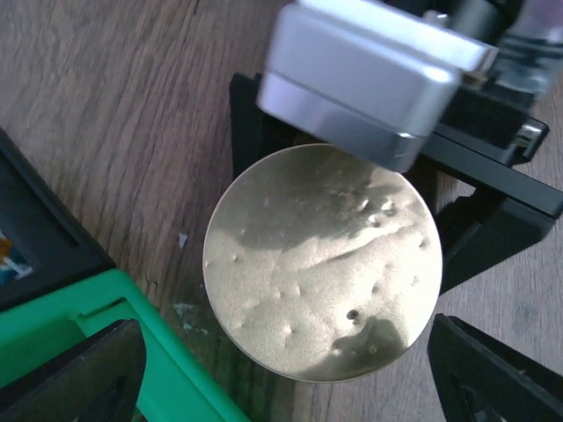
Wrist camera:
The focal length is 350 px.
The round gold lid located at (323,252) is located 4 centimeters from the end effector's fingertips.
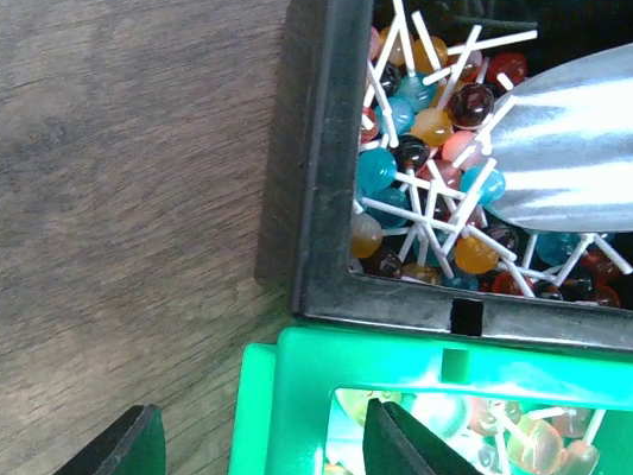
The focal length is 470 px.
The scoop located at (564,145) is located 14 centimeters from the end effector's fingertips.
